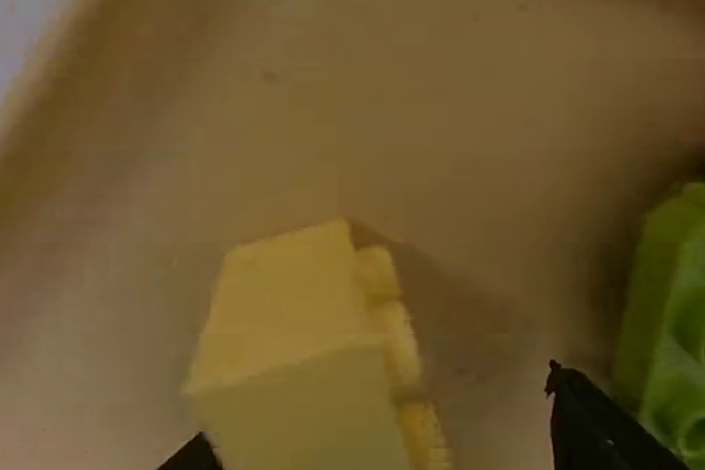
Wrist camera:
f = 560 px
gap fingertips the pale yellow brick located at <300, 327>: 0.043 m
